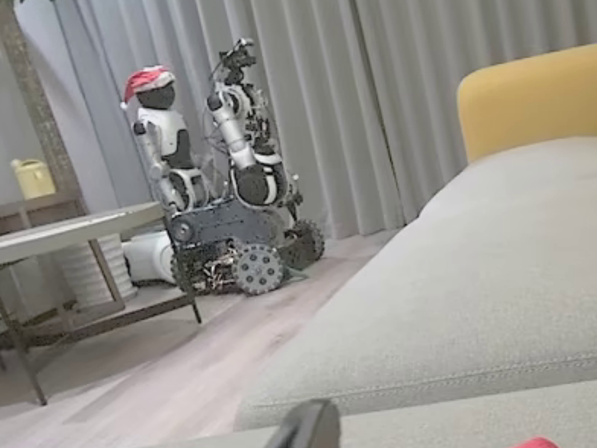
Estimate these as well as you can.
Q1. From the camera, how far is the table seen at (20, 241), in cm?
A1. Relative to the camera, the table seen at (20, 241) sits at a depth of 232.7cm.

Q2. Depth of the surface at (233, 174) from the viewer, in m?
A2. Seen from the camera, the surface at (233, 174) lies at a depth of 3.300m.

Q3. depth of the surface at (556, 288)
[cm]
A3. The surface at (556, 288) is at a depth of 81.0cm.

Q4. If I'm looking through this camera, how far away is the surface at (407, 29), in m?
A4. The surface at (407, 29) has a depth from the camera of 3.876m.

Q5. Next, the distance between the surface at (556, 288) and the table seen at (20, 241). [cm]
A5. The segment joining the surface at (556, 288) and the table seen at (20, 241) has a length of 183.6cm.

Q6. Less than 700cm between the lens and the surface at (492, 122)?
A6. yes

